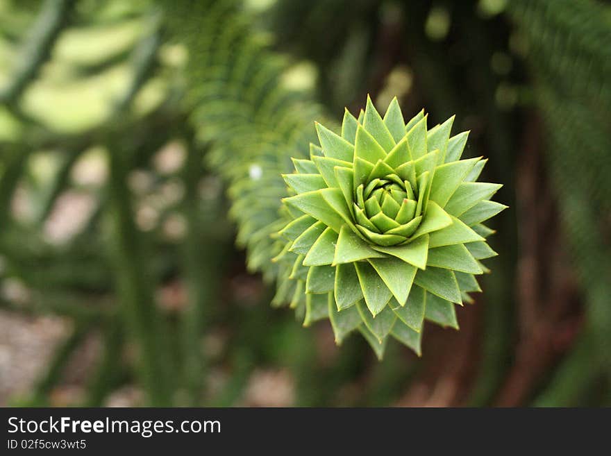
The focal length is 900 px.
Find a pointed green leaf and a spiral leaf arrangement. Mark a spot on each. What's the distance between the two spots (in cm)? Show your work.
Pointed green leaf: at (409, 251), depth ≈ 24.0 cm
Spiral leaf arrangement: at (384, 228), depth ≈ 24.9 cm
Gap in the image plane ≈ 0.9 cm
Depth gap = 24.9 − 24.0 = 0.9 cm
Total distance = √(gap in the image plane² + depth gap²) = √(0.9² + 0.9²) = 1.3 cm
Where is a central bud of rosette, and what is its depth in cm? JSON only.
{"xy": [387, 209], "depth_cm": 24.9}
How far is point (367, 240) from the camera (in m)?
0.25
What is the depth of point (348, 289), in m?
0.25
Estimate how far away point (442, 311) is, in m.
0.27
